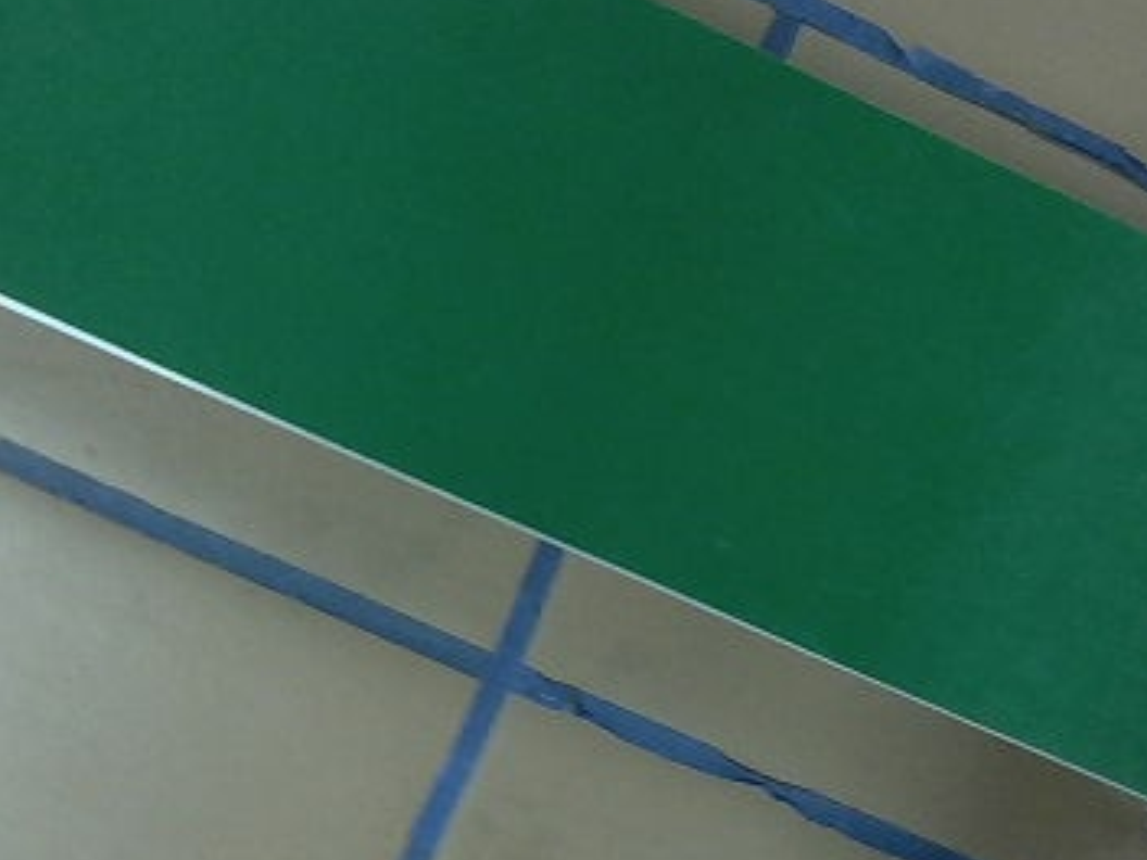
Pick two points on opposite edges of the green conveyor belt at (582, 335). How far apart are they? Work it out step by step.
Actual size: about 14.4 cm
Endpoints: (505, 512), (713, 38)
Apparent size = sqrt((713 - 505)^2 + (512 - 38)^2) = 518 px
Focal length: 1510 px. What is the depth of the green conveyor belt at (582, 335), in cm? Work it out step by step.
Distance = focal length * actual size / apparent size = 1510 * 14.4 / 518 = 42.0 cm
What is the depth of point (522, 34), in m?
0.41
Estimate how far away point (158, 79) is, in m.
0.41
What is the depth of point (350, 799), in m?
0.49
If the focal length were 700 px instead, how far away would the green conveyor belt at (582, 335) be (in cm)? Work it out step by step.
Distance = focal length * actual size / apparent size = 700 * 14.4 / 518 = 19.5 cm
